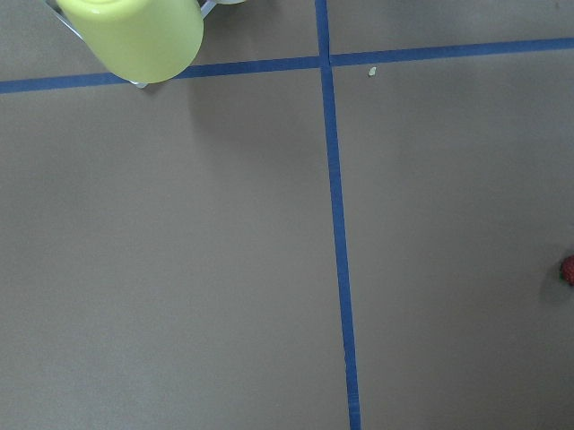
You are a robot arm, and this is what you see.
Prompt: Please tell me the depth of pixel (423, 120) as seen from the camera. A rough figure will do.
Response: ~14 inches

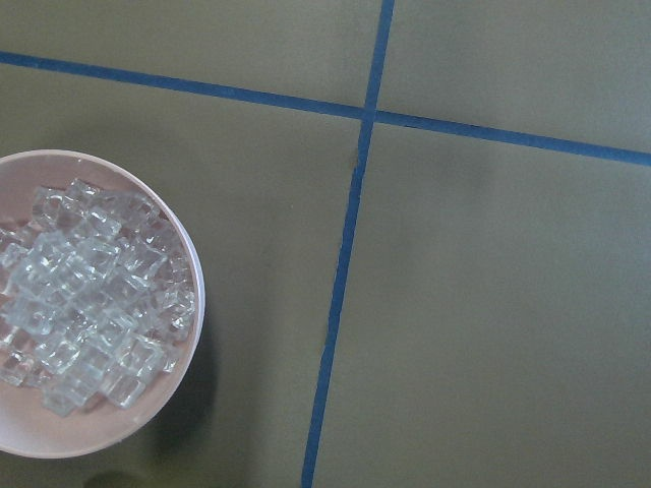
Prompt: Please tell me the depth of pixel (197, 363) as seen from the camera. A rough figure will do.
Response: ~16 inches

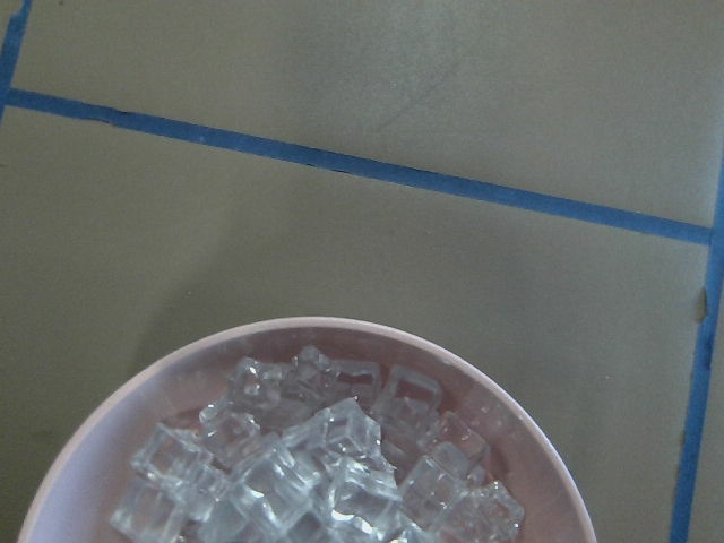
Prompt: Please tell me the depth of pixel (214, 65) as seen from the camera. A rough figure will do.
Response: ~11 inches

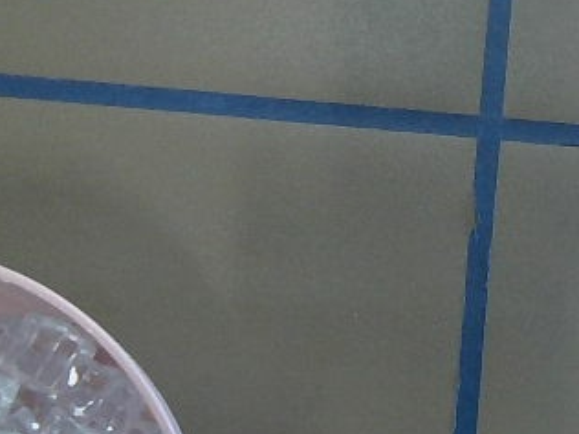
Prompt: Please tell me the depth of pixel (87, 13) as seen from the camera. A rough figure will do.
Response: ~16 inches

